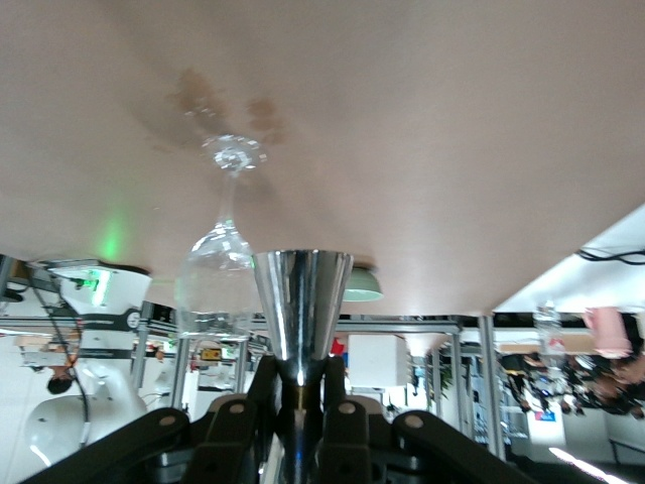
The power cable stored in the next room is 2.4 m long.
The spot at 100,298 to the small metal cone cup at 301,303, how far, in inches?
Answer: About 35.4 inches apart.
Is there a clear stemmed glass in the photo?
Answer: Yes, there is.
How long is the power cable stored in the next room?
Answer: 2.4 m
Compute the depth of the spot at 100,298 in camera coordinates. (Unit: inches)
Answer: Estimated at 34.5 inches.
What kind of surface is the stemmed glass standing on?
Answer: It is standing on a plain, pale tabletop with a few brownish stains.
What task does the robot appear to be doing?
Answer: Handling a metal jigger, perhaps to pour a drink
